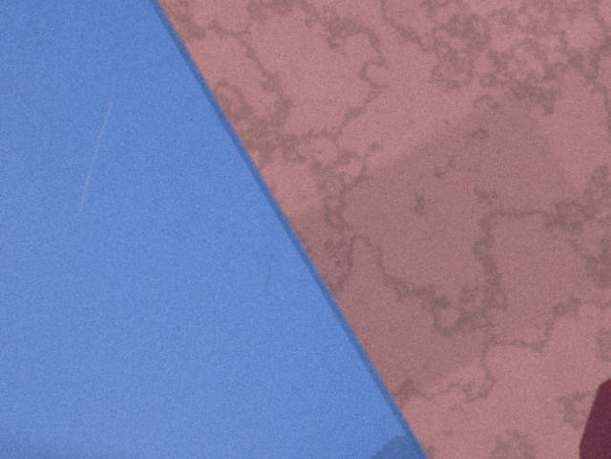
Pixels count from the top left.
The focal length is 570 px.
Prompt: Tell me how far into the scene point (140, 249) sits, measured from the camera.
Response: 0.208 meters.

Prompt: Tell me how far into the scene point (122, 250) sits, measured from the camera.
Response: 0.208 meters.

Prompt: Tell me how far into the scene point (158, 229) sits, measured from the camera.
Response: 0.208 meters.

Prompt: Tell me how far into the scene point (18, 217) sits, measured from the camera.
Response: 0.209 meters.

Prompt: Tell me how far into the scene point (559, 416) sits, measured from the camera.
Response: 0.807 meters.

Prompt: Tell me how far into the scene point (19, 98) sits, measured from the camera.
Response: 0.209 meters.

Prompt: Quick one: depth of point (219, 142)?
Response: 0.208 meters.

